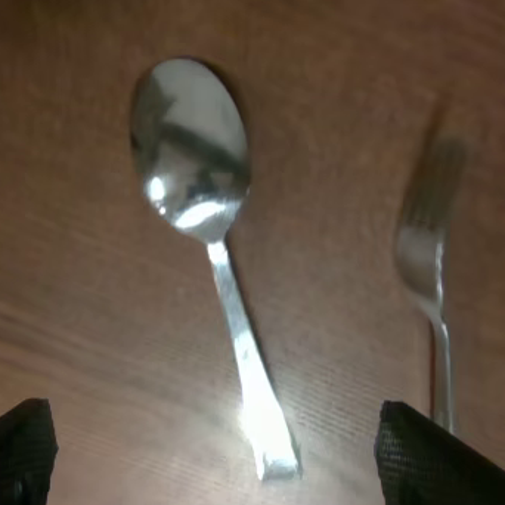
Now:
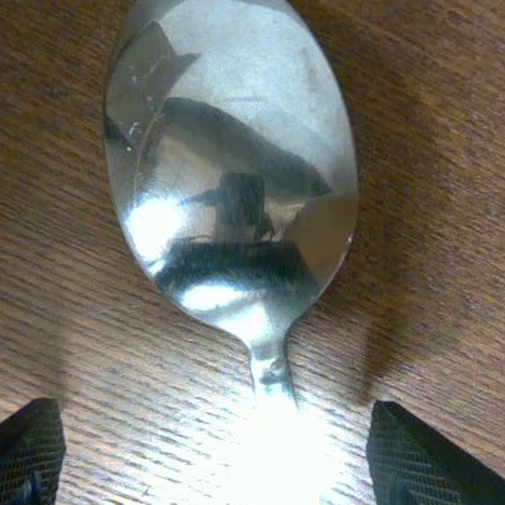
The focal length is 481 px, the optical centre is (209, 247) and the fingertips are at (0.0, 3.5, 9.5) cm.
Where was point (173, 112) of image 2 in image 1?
[164, 130]
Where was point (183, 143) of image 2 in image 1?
[169, 146]
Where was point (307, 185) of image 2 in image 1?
[226, 167]
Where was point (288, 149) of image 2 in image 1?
[216, 151]
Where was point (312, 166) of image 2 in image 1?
[228, 158]
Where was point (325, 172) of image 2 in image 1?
[234, 160]
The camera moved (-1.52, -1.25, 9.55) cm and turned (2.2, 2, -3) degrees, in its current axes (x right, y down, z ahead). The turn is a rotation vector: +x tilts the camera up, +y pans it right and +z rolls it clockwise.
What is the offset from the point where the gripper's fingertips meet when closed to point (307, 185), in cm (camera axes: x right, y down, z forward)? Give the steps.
Match in image 1: (226, 167)
Lens distortion: small
With the camera's turn undone = (226, 167) rotated by (-2.2, -2, 3) degrees = (213, 186)
Shift in x = 213 - 307 = -94 px
Pixels from centre = 213 - 209 = 4 px
Depth = (focal length × move right - pixels from centre × move ahead) / shift = (481 × (-1.52) - 4 × 9.55) / (-94) = (-731.12 - 38.2) / (-94) = -769.32 / (-94) = 8.2 cm
Right of the camera = (x - centre x) × depth / focal length = (307 - 209) × 8.2 / 481 = 1.7 cm
Down from the camera = (y - centre y) × depth / focal length = (185 - 247) × 8.2 / 481 = -1.1 cm
From the fingertips = (right, down, depth) - fingertips = (1.7, -1.1, 8.2) - (0.0, 3.5, 9.5) = (1.7, -4.6, -1.3) cm
Would the fingertips close on that exact spot? no
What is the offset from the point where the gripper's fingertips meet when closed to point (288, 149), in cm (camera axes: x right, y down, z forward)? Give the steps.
Match in image 1: (216, 151)
Lens distortion: small
With the camera's turn undone = (216, 151) rotated by (-2.2, -2, 3) degrees = (204, 170)
Shift in x = 204 - 288 = -84 px
Pixels from centre = 204 - 209 = -5 px
Depth = (focal length × move right - pixels from centre × move ahead) / shift = (481 × (-1.52) - (-5) × 9.55) / (-84) = (-731.12 - (-47.75)) / (-84) = -683.37 / (-84) = 8.1 cm
Right of the camera = (x - centre x) × depth / focal length = (288 - 209) × 8.1 / 481 = 1.3 cm
Down from the camera = (y - centre y) × depth / focal length = (149 - 247) × 8.1 / 481 = -1.7 cm
From the fingertips = (right, down, depth) - fingertips = (1.3, -1.7, 8.1) - (0.0, 3.5, 9.5) = (1.3, -5.2, -1.4) cm
Would the fingertips close on that exact spot? no
